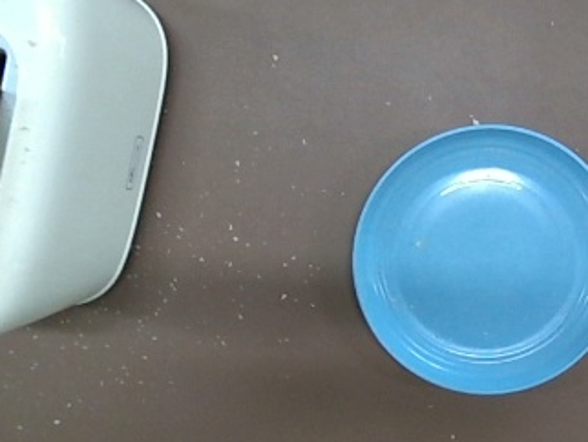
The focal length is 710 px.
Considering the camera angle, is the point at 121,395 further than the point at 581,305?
Yes

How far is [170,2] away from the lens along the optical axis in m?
0.537

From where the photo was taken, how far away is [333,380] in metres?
0.547

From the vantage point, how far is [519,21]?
50.6 cm

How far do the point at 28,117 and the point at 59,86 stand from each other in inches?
0.87

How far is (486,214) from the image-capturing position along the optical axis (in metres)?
0.514

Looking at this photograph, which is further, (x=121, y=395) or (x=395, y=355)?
(x=121, y=395)

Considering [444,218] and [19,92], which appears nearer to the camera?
[19,92]

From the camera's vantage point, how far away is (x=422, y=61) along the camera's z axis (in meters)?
0.518

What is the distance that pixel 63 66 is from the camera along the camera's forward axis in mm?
391

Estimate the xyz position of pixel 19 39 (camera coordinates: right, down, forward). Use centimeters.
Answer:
(-13.7, -9.2, 38.5)

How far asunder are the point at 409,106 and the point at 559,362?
8.72 inches

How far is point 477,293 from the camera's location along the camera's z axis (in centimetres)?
52.0

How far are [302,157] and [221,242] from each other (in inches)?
3.45

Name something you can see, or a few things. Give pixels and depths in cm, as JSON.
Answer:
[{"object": "white toaster", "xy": [72, 126], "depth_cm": 40.5}, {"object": "blue plate", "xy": [488, 258], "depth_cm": 51.7}]

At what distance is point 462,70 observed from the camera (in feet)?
1.687

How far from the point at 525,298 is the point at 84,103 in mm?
329

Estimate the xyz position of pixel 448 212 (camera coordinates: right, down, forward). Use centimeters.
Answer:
(11.5, -0.6, 51.8)
